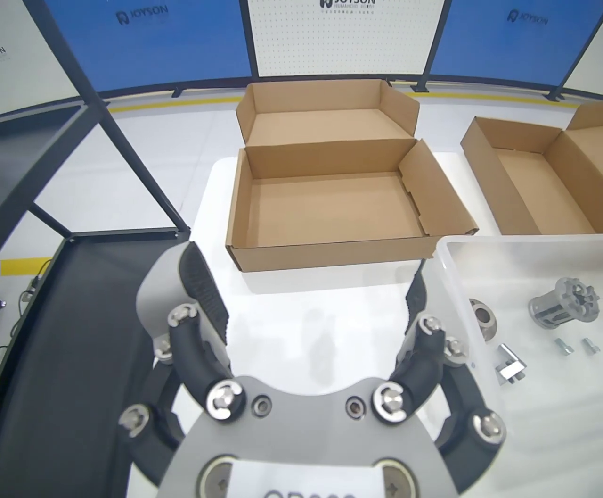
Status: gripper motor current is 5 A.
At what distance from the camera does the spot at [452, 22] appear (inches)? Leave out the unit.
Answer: 55.6
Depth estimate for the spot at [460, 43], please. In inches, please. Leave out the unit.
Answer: 59.4
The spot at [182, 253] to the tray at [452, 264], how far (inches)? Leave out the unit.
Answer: 9.6
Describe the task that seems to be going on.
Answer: Sorting or packing metal parts into boxes.
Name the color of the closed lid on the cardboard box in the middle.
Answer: The box is open, not closed.
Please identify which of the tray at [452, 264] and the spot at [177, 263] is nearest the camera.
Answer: spot at [177, 263]
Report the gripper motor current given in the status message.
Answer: The gripper motor current is 5 A.
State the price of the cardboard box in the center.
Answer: I can't tell the box's price from the photo.
